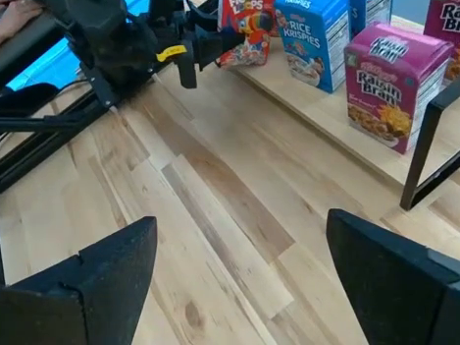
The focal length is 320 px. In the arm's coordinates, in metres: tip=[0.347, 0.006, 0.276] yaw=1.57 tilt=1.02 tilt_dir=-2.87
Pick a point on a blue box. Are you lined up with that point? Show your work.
Blue box: pixel (310, 11)
Going straight down, the gripper lands at: (328, 332)
Error right in the image ≈ 0.055 m, after correcting for the viewing angle (in raw pixels, the point is left of the landing spot)
Error up in the image ≈ 0.272 m
Image right, in the arm's axes = (cos(yaw), sin(yaw)) = (cos(1.57), sin(1.57)) = (0.001, 1.000)
Image up, in the arm's axes = (-sin(yaw), cos(yaw)) = (-1.000, 0.001)
Move = error right × image right + error up × image up = 0.055 × (0.001, 1.000) + 0.272 × (-1.000, 0.001) = (-0.272, 0.055) m
New position = tip + move = (0.347, 0.006) + (-0.272, 0.055) = (0.075, 0.061) m
Distance to move = √((-0.272)² + 0.055²) = 0.278 m
Lined up (within 0.02 m)? 0.278 ≥ 0.02, so no
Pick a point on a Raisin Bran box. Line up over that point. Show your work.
Raisin Bran box: pixel (395, 59)
Going straight down, the gripper lands at: (328, 332)
Error right in the image ≈ 0.107 m
Error up in the image ≈ 0.178 m
Image right, in the arm's axes = (cos(yaw), sin(yaw)) = (cos(1.57), sin(1.57)) = (0.001, 1.000)
Image up, in the arm's axes = (-sin(yaw), cos(yaw)) = (-1.000, 0.001)
Move = error right × image right + error up × image up = 0.107 × (0.001, 1.000) + 0.178 × (-1.000, 0.001) = (-0.178, 0.107) m
New position = tip + move = (0.347, 0.006) + (-0.178, 0.107) = (0.169, 0.113) m
Distance to move = √((-0.178)² + 0.107²) = 0.208 m
Lined up already (within 0.02 m)? 0.208 ≥ 0.02, so no
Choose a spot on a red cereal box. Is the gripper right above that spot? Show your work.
Red cereal box: pixel (245, 6)
Going straight down, the gripper lands at: (328, 332)
Error right in the image ≈ -0.015 m
Error up in the image ≈ 0.363 m
Image right, in the arm's axes = (cos(yaw), sin(yaw)) = (cos(1.57), sin(1.57)) = (0.001, 1.000)
Image up, in the arm's axes = (-sin(yaw), cos(yaw)) = (-1.000, 0.001)
Move = error right × image right + error up × image up = -0.015 × (0.001, 1.000) + 0.363 × (-1.000, 0.001) = (-0.363, -0.015) m
New position = tip + move = (0.347, 0.006) + (-0.363, -0.015) = (-0.016, -0.009) m
Distance to move = √((-0.363)² + (-0.015)²) = 0.363 m
Lined up (within 0.02 m)? 0.363 ≥ 0.02, so no
